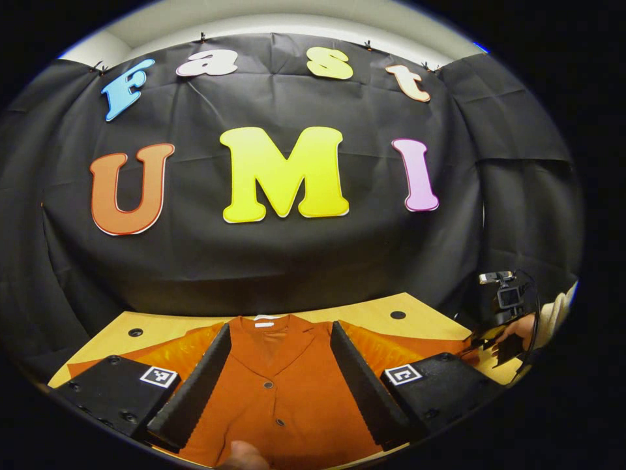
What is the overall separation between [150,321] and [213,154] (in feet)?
2.182

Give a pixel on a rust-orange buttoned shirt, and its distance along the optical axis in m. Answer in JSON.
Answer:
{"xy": [278, 385], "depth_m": 0.320}

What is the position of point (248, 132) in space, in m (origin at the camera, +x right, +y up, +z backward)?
(-0.176, 0.340, -0.515)

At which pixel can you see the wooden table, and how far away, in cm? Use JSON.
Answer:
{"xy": [376, 312], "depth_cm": 63.2}

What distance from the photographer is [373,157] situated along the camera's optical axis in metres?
0.623

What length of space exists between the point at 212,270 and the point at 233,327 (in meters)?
0.216

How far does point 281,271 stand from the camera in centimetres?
59.3

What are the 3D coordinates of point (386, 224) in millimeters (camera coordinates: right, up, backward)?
(236, 39, -640)

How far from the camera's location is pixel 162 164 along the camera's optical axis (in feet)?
1.501

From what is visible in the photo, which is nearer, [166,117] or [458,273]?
[166,117]

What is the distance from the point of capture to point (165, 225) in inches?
18.70

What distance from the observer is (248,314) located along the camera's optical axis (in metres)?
0.632

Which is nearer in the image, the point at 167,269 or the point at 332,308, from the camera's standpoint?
the point at 167,269

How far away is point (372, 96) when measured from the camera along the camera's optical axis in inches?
24.80

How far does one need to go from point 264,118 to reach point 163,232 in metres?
0.483

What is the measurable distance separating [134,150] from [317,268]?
72.7 cm

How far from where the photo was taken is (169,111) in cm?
44.5

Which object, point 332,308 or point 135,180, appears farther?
point 332,308

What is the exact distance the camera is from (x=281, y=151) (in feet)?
1.793
